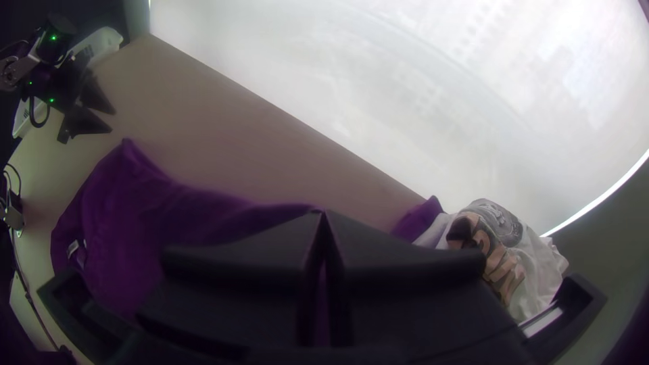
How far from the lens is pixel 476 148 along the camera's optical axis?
0.553 metres

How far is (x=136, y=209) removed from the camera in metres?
0.276

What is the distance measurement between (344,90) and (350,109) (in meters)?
0.060

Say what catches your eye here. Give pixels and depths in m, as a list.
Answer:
- shirt (134, 224): 0.264 m

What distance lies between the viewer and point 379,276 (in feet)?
0.123

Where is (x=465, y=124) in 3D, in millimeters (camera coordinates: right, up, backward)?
(373, 83, -534)

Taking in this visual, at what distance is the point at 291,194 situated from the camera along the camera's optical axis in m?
0.386

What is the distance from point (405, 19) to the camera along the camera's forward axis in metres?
0.467

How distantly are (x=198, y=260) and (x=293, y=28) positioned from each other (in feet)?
2.192

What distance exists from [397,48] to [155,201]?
60.2 centimetres

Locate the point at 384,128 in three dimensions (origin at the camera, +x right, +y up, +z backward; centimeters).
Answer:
(17.0, 7.6, -65.1)

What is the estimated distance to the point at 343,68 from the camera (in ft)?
1.965

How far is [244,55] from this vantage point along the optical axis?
0.702 meters

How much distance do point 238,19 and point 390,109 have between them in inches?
21.70

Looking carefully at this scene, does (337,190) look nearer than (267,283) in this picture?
No

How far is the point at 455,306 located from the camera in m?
0.033

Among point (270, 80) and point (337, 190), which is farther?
point (270, 80)

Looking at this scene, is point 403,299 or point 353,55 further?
point 353,55
